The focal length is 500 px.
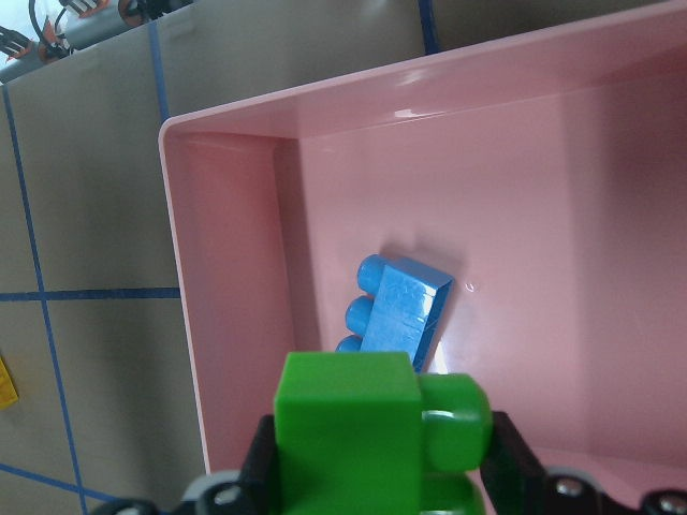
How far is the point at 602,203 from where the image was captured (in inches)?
11.16

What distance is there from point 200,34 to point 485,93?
0.826 ft

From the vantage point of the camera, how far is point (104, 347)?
0.532 meters

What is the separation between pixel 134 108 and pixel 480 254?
1.105ft

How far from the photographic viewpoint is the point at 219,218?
338mm

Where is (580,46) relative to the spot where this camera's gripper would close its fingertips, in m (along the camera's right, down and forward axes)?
(0.086, -0.145, 0.047)

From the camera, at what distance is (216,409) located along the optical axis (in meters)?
0.331

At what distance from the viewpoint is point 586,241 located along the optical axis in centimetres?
29.0

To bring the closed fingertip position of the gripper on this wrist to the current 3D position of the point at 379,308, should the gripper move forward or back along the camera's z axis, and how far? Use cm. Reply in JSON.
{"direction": "forward", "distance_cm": 16.3}

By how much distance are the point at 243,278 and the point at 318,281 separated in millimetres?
59

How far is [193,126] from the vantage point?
299 millimetres

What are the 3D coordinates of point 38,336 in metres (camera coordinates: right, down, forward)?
(-0.366, 0.094, 0.592)

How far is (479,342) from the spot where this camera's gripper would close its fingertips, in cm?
18.7

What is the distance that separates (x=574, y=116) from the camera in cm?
28.3

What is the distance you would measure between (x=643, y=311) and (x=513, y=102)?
0.465ft

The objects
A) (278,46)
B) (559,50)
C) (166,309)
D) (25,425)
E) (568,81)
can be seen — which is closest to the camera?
(559,50)

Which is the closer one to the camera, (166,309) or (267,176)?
(267,176)

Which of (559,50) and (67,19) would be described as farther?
(67,19)

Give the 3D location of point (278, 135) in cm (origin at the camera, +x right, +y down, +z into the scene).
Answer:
(-4.7, -8.6, 35.1)

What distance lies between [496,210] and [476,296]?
0.057 metres

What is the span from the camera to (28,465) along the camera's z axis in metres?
0.652

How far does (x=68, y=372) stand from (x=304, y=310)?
35.0cm

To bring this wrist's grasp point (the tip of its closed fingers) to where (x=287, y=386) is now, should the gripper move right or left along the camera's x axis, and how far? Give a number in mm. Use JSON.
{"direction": "left", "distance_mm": 27}

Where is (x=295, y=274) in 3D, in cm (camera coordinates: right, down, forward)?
(-3.9, 1.3, 39.3)

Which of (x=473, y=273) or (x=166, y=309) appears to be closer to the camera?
(x=473, y=273)

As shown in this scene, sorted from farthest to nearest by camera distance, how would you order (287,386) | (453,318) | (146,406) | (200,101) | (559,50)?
(146,406)
(200,101)
(453,318)
(559,50)
(287,386)

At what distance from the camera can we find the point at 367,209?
354 millimetres
